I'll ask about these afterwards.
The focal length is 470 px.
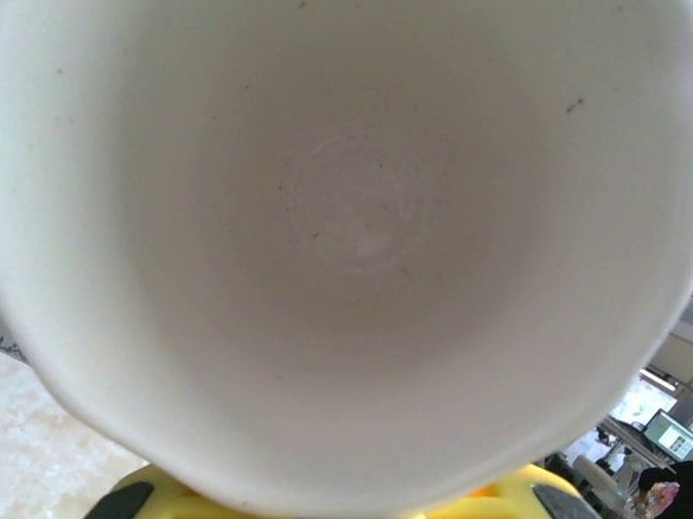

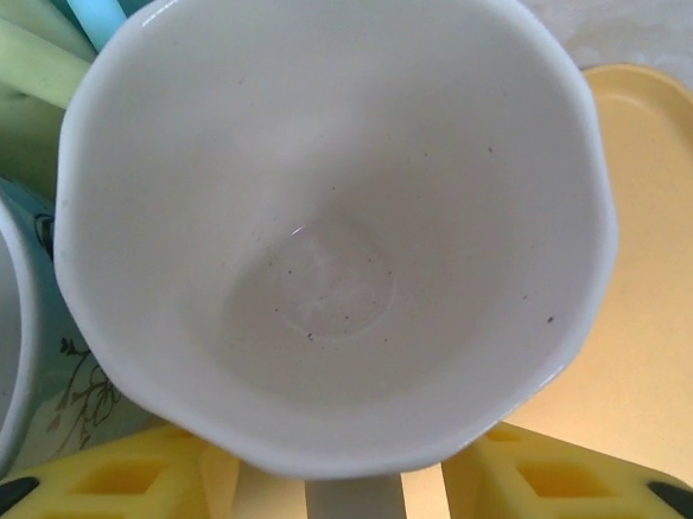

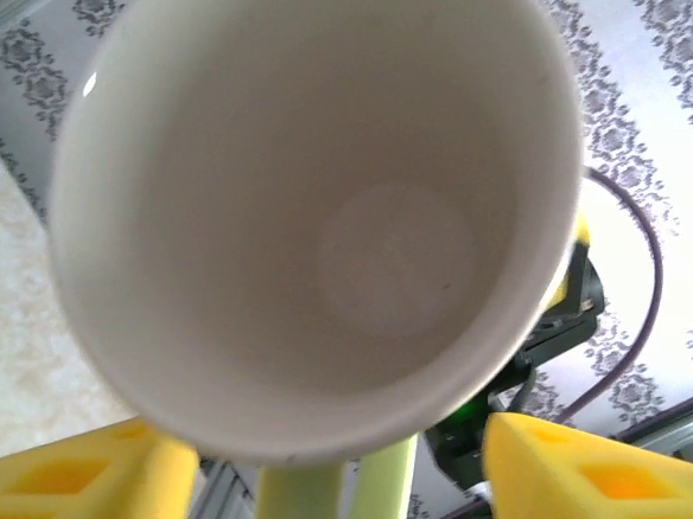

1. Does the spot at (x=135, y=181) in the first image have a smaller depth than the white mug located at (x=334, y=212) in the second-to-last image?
Yes.
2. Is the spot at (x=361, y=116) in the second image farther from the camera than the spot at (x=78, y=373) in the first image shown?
Yes.
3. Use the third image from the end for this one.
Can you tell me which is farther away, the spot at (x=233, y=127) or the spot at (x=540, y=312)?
spot at (x=233, y=127)
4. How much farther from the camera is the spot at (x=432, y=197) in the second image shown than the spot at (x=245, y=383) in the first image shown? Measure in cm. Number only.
4.9
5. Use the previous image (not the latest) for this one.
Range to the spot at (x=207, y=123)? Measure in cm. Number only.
9.5
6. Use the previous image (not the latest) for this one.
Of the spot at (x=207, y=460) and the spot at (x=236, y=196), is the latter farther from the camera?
Yes.
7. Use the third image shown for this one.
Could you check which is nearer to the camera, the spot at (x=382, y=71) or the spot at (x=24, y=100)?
spot at (x=382, y=71)
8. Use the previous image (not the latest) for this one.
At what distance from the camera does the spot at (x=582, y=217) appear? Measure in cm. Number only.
7.3
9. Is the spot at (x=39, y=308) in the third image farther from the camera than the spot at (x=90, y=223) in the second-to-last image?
Yes.
